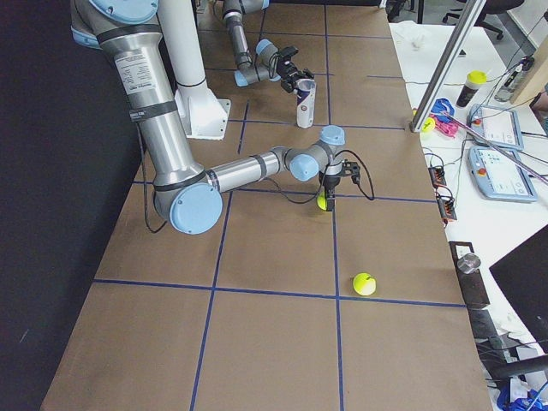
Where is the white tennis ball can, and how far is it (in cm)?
(306, 86), 133.2 cm
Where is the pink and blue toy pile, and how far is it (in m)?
(445, 121), 1.609 m
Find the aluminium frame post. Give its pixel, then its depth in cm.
(468, 23), 103.3 cm
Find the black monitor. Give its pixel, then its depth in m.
(520, 275), 0.895 m
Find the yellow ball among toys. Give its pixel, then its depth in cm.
(429, 125), 154.4 cm
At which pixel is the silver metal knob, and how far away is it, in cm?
(467, 264), 108.0 cm
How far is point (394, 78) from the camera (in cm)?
168.6
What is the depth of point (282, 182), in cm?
127.1
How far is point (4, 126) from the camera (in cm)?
73.5
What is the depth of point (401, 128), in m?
1.460
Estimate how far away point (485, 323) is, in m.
1.032
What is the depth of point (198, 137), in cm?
141.1
